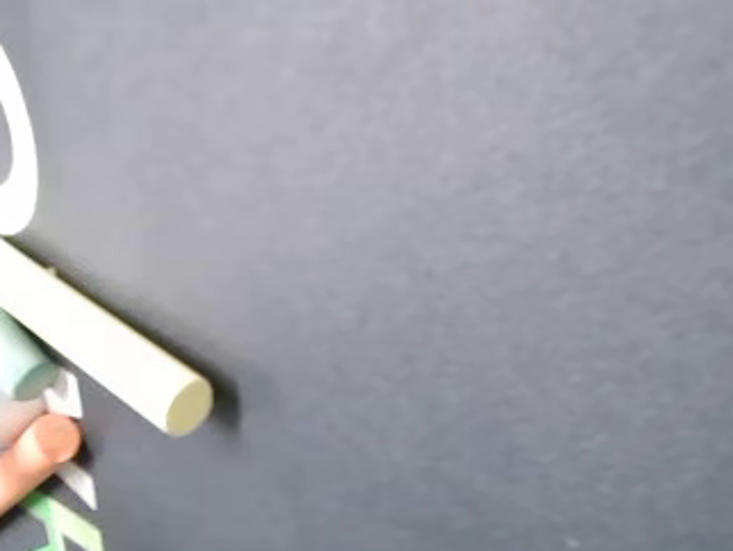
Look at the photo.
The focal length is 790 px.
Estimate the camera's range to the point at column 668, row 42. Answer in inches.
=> Depth: 2.7in.
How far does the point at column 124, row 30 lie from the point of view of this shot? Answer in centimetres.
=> I'd say 11.0cm.
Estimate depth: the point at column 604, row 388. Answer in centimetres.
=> That's 7.9cm.
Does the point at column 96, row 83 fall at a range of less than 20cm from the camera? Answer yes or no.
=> yes
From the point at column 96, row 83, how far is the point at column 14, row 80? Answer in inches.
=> Close to 0.9in.
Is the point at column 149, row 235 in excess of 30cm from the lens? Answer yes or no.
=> no
